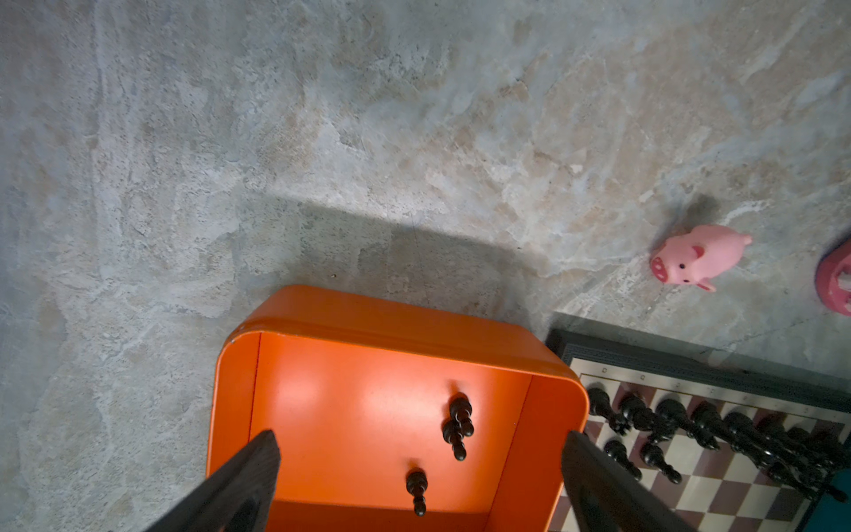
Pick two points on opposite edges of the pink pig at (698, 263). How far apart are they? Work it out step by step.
True size ≈ 3.6 cm
Opposite edges: (694, 284), (706, 225)
Size in pixels = √((706 - 694)² + (284 - 225)²) = 60 px
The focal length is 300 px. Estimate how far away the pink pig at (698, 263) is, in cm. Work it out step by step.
Depth = focal length × true size / size in pixels = 300 × 3.6 / 60 = 18.0 cm
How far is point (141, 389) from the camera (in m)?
0.186
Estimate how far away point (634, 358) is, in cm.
20.6
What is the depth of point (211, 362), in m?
0.187
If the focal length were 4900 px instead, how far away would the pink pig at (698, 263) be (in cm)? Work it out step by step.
Depth = focal length × true size / size in pixels = 4900 × 3.6 / 60 = 294.0 cm
